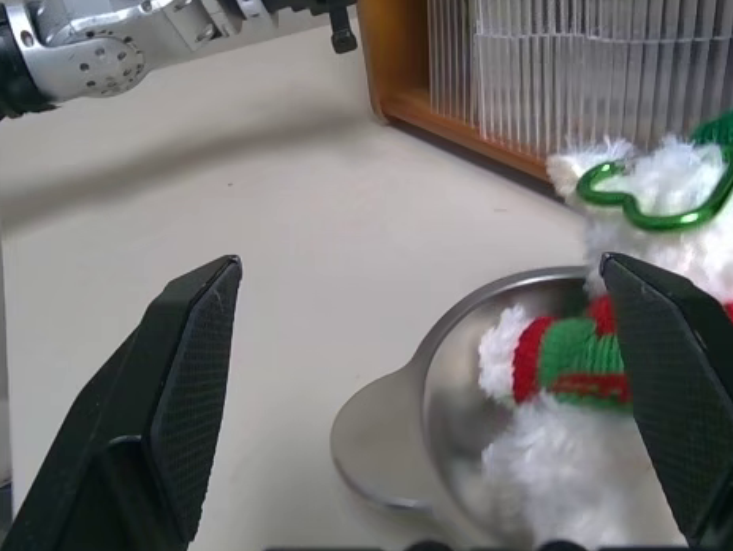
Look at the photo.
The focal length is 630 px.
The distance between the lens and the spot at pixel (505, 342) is 19.9 cm.
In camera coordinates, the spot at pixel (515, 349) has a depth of 19.5 cm.
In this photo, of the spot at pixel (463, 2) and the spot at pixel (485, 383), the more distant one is the spot at pixel (463, 2).
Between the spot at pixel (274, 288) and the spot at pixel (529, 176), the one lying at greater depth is the spot at pixel (529, 176).
